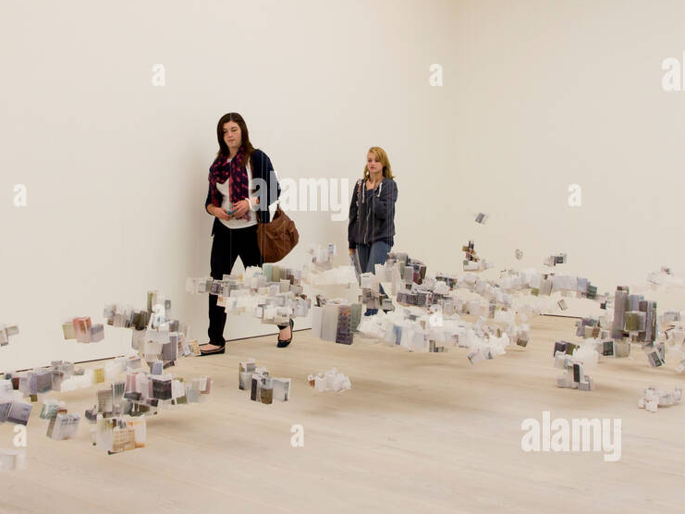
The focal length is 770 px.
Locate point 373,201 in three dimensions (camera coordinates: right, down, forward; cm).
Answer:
(21, -38, 534)

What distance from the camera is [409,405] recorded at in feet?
10.5

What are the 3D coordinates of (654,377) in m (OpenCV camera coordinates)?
(1.53, 0.59, 3.92)

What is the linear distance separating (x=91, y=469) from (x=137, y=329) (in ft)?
2.25

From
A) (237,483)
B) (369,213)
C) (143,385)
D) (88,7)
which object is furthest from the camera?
(369,213)

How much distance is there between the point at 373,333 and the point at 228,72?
92.4 inches

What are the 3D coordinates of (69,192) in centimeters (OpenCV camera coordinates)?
(-139, -33, 385)

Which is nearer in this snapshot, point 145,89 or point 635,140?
point 145,89

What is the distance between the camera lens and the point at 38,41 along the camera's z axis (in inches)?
145

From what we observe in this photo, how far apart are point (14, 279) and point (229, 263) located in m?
1.22

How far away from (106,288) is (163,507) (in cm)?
227

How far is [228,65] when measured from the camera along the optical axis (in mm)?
4738

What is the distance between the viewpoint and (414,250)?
663cm

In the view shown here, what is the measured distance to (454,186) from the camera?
7230mm

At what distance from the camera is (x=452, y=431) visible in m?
2.80

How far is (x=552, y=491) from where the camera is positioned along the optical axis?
7.14 feet

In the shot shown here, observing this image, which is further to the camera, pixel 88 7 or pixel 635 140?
pixel 635 140

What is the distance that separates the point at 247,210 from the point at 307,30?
1.74m

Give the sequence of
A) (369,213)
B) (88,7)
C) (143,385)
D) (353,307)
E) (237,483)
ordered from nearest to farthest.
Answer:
(237,483) < (143,385) < (353,307) < (88,7) < (369,213)

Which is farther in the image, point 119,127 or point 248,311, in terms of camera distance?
point 119,127

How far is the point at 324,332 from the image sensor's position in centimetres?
314

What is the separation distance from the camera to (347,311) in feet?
10.0

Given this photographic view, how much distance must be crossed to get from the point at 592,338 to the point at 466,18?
4.30 m
